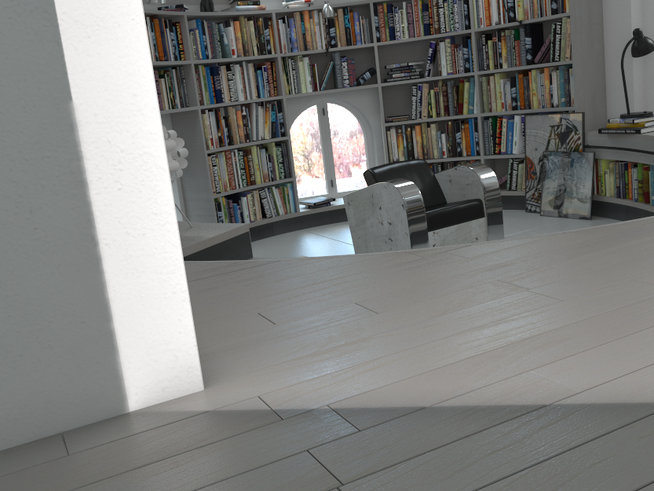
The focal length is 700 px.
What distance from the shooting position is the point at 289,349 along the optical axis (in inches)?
65.9

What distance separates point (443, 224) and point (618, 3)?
8.50 ft

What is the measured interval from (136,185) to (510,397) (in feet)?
2.70

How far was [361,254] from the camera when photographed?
251cm

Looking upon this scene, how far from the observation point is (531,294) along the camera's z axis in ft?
6.10

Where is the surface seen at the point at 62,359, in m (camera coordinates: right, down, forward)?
(-0.52, 0.22, 1.35)

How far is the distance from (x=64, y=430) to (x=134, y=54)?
2.46 feet

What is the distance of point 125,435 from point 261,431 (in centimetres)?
27

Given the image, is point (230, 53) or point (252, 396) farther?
point (230, 53)

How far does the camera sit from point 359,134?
33.9m

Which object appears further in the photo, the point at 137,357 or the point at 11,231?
the point at 137,357

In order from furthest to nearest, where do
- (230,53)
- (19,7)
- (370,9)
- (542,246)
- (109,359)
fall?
1. (370,9)
2. (230,53)
3. (542,246)
4. (109,359)
5. (19,7)

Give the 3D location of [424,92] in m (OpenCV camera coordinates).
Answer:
(0.92, -1.45, 6.58)

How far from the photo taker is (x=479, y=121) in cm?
642

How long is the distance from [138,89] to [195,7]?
206 inches

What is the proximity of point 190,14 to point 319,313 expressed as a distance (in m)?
4.49

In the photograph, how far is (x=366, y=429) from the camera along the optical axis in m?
1.25

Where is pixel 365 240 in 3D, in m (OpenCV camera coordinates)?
(0.27, -0.03, 4.84)

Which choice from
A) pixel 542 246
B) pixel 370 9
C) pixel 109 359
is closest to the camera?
pixel 109 359

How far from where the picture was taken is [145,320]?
4.65ft

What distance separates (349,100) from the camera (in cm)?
696

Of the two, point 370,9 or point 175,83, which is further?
point 370,9

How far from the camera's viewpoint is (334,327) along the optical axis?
5.87 feet
